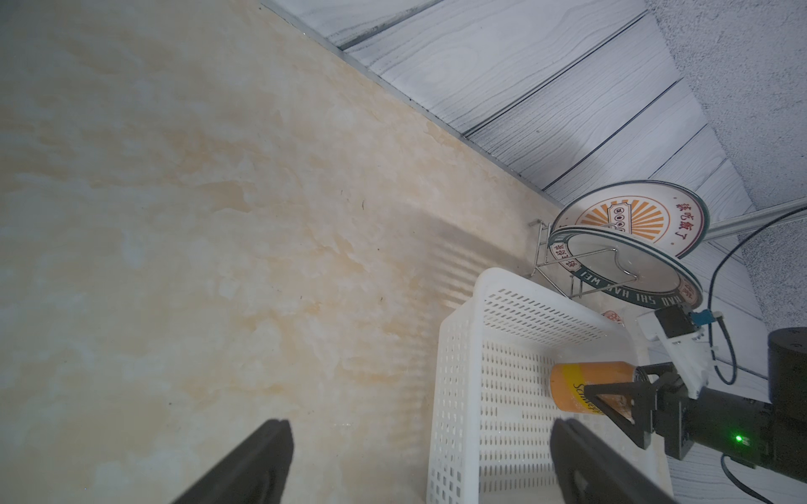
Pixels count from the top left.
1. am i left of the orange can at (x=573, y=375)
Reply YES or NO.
YES
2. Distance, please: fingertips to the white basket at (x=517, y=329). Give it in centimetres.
33.4
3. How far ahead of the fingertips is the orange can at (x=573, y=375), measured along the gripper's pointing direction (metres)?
0.218
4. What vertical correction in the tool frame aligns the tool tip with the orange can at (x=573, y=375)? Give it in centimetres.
21.3 down
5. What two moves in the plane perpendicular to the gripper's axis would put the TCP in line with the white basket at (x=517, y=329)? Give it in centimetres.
14.6 to the right / 16.6 down
